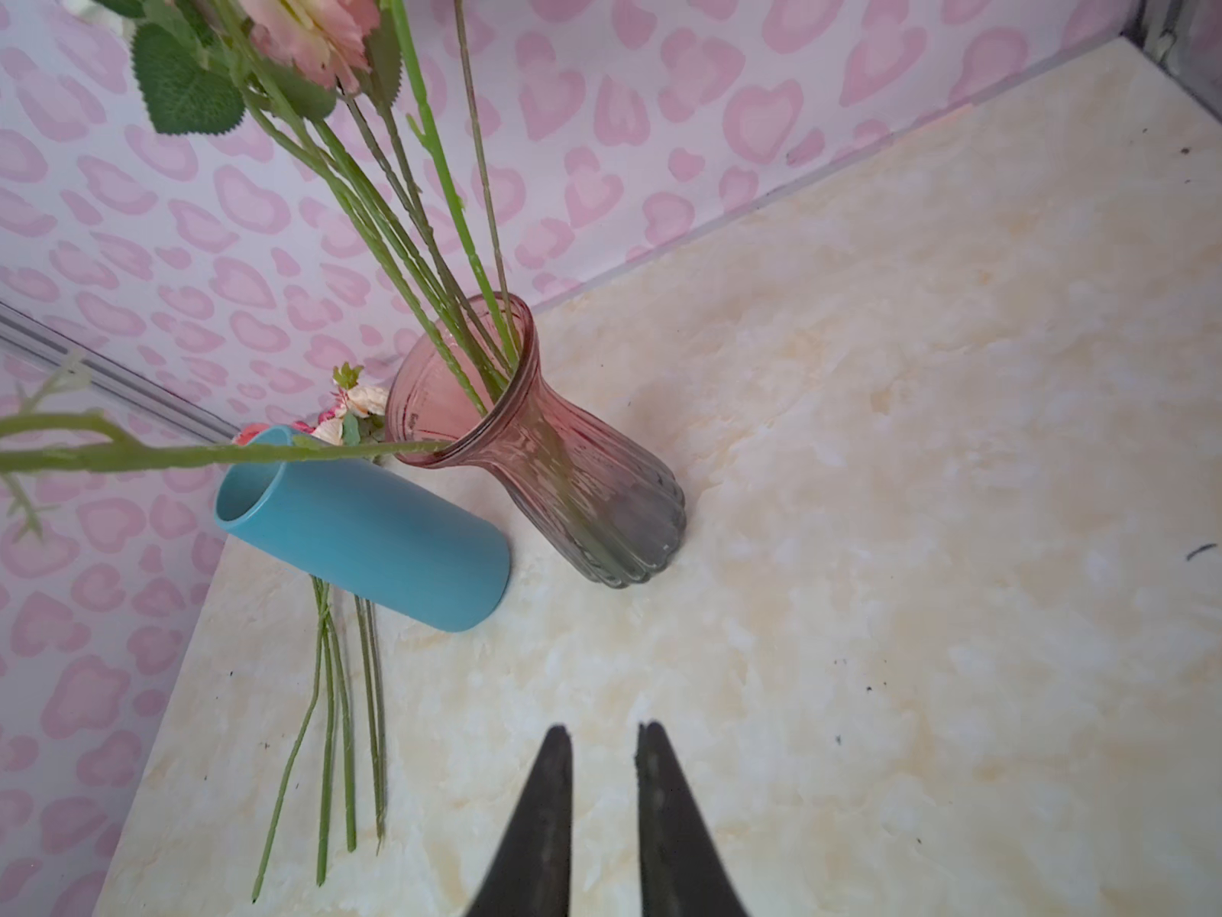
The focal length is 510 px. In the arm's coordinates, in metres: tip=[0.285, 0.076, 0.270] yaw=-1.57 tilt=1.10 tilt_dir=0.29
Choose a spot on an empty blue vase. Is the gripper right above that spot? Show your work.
Empty blue vase: at (363, 532)
Spot straight below the gripper: (827, 784)
Offset right in the picture ≈ -0.242 m
Offset up in the picture ≈ 0.139 m
Picture right, in the arm's axes = (cos(yaw), sin(yaw)) = (cos(-1.57), sin(-1.57)) = (0.001, -1.000)
Picture up, in the arm's axes = (-sin(yaw), cos(yaw)) = (1.000, 0.001)
Move = offset right * picture right + offset up * picture up = -0.242 * (0.001, -1.000) + 0.139 * (1.000, 0.001) = (0.139, 0.242) m
New position = tip + move = (0.285, 0.076) + (0.139, 0.242) = (0.424, 0.318) m
Distance to move = sqrt(0.139^2 + 0.242^2) = 0.279 m
Lined up (within 0.02 m)? 0.279 >= 0.02, so no
